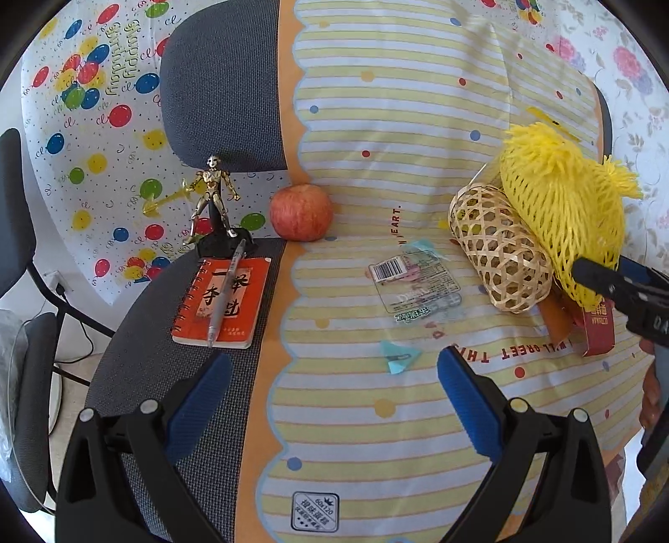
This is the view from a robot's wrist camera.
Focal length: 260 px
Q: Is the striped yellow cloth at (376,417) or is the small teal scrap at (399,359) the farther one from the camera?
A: small teal scrap
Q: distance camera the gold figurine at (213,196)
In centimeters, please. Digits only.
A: 26.3
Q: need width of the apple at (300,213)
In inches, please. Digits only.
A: 3.0
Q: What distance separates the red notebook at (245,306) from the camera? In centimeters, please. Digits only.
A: 21.7
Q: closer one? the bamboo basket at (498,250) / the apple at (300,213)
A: bamboo basket
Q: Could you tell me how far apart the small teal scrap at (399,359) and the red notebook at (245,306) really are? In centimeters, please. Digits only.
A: 13.7
